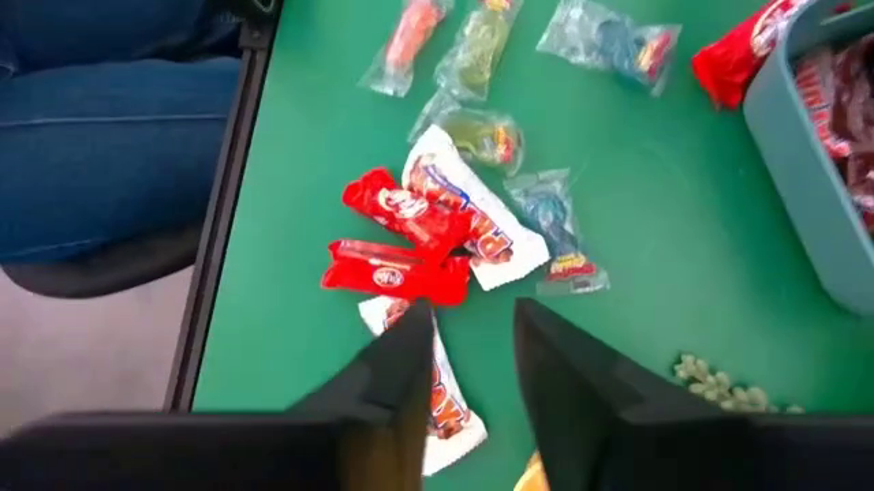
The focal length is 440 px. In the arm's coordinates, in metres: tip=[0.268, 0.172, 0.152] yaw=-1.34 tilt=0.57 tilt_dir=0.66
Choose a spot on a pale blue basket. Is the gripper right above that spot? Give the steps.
Pale blue basket: at (836, 239)
Where the gripper would land: (524, 314)
Offset right in the image ~ 0.137 m
Offset up in the image ~ 0.033 m
Image right, in the arm's axes = (cos(yaw), sin(yaw)) = (cos(-1.34), sin(-1.34)) = (0.229, -0.973)
Image up, in the arm's axes = (-sin(yaw), cos(yaw)) = (0.973, 0.229)
Move = offset right * image right + offset up * image up = 0.137 * (0.229, -0.973) + 0.033 * (0.973, 0.229) = (0.063, -0.126) m
New position = tip + move = (0.268, 0.172) + (0.063, -0.126) = (0.331, 0.046) m
Distance to move = sqrt(0.063**2 + (-0.126)**2) = 0.141 m
Lined up (within 0.02 m)? 0.141 >= 0.02, so no
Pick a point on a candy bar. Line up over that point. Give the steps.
Candy bar: at (456, 428)
Where the gripper would land: (524, 314)
Offset right in the image ~ -0.037 m
Offset up in the image ~ -0.062 m
Image right, in the arm's axes = (cos(yaw), sin(yaw)) = (cos(-1.34), sin(-1.34)) = (0.229, -0.973)
Image up, in the arm's axes = (-sin(yaw), cos(yaw)) = (0.973, 0.229)
Move = offset right * image right + offset up * image up = -0.037 * (0.229, -0.973) + (-0.062) * (0.973, 0.229) = (-0.069, 0.022) m
New position = tip + move = (0.268, 0.172) + (-0.069, 0.022) = (0.199, 0.194) m
Distance to move = sqrt((-0.069)**2 + 0.022**2) = 0.072 m
Lined up to begin with (within 0.02 m)? 0.072 >= 0.02, so no
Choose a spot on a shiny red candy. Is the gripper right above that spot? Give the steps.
Shiny red candy: at (374, 268)
Where the gripper would land: (524, 314)
Offset right in the image ~ -0.083 m
Offset up in the image ~ 0.027 m
Image right, in the arm's axes = (cos(yaw), sin(yaw)) = (cos(-1.34), sin(-1.34)) = (0.229, -0.973)
Image up, in the arm's axes = (-sin(yaw), cos(yaw)) = (0.973, 0.229)
Move = offset right * image right + offset up * image up = -0.083 * (0.229, -0.973) + 0.027 * (0.973, 0.229) = (0.007, 0.087) m
New position = tip + move = (0.268, 0.172) + (0.007, 0.087) = (0.275, 0.259) m
Distance to move = sqrt(0.007**2 + 0.087**2) = 0.087 m
Lined up (within 0.02 m)? 0.087 >= 0.02, so no
